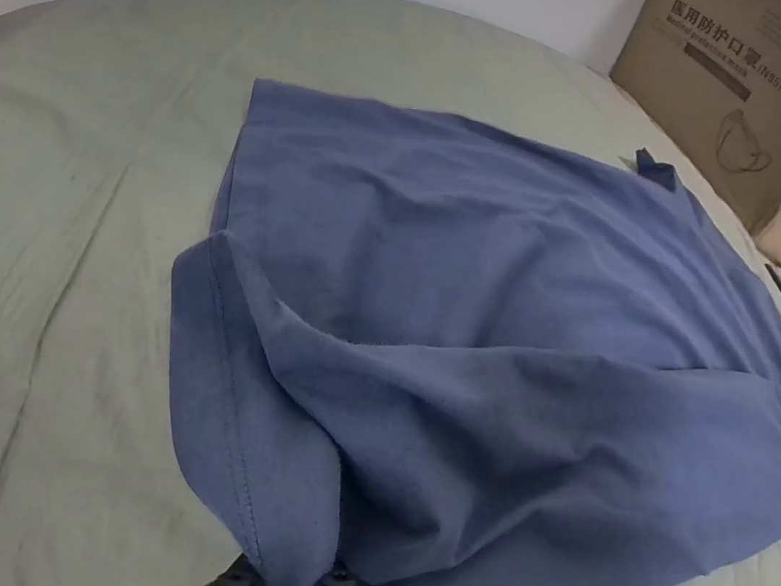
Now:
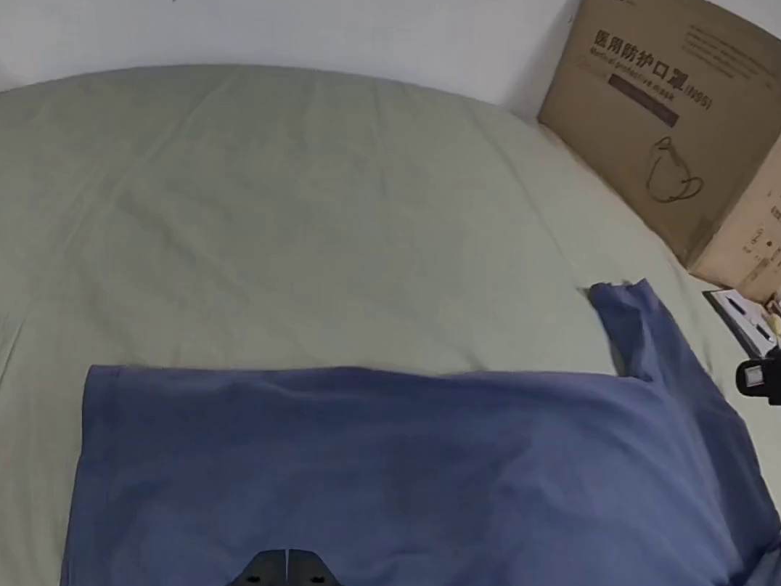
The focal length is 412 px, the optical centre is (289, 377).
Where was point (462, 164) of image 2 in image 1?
[556, 95]
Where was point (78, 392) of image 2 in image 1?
[208, 223]
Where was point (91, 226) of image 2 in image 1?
[201, 86]
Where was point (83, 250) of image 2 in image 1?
[195, 104]
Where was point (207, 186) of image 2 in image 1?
[321, 67]
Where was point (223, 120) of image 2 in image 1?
[319, 21]
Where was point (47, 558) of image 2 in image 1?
[170, 406]
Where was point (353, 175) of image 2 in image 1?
[462, 82]
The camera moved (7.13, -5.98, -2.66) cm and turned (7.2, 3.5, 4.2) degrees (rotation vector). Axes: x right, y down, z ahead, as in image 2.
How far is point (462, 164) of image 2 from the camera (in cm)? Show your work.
Same point in image 1: (556, 95)
Lens distortion: too large to triangulate
Estimated depth: about 49.3 cm
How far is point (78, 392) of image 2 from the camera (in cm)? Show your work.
Same point in image 1: (208, 223)
Lens distortion: too large to triangulate
Estimated depth: about 23.4 cm
